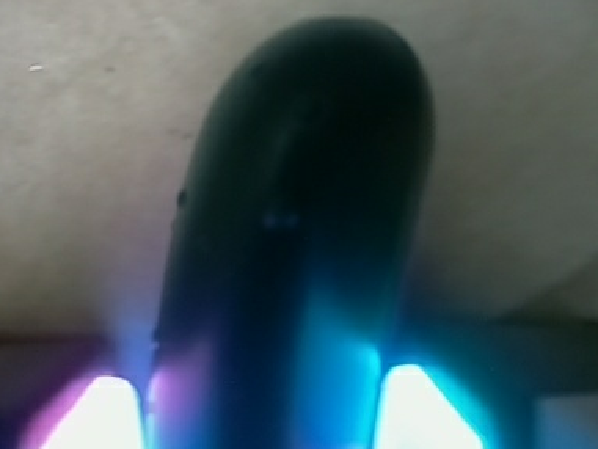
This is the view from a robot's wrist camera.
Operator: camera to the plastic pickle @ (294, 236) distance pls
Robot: It's about 4.0 centimeters away.
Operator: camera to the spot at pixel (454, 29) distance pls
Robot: It's about 5.7 centimeters away.
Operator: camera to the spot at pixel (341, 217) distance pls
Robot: It's about 4.1 centimeters away.
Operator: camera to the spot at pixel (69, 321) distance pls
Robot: It's about 6.0 centimeters away.
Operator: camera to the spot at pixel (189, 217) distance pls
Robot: It's about 4.3 centimeters away.
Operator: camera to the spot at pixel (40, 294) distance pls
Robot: It's about 5.9 centimeters away.
